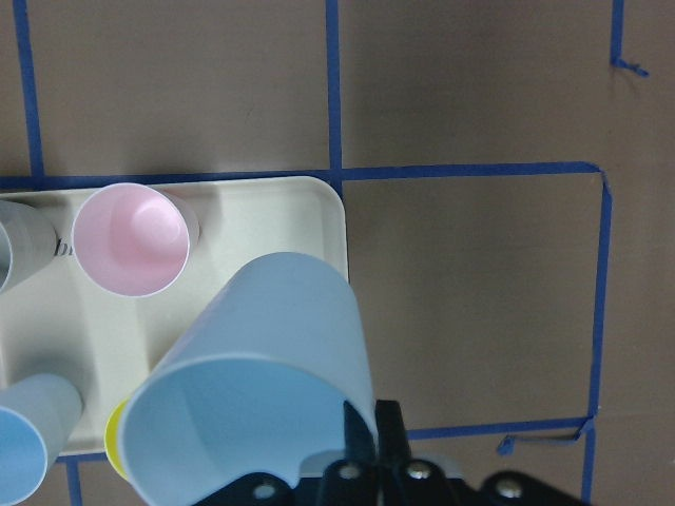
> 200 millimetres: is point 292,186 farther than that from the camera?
yes
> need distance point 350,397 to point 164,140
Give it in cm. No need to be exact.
33
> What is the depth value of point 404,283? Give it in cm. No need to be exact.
43
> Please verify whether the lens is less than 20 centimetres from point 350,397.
yes
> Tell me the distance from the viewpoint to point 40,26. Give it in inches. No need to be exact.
15
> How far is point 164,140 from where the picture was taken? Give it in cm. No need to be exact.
40
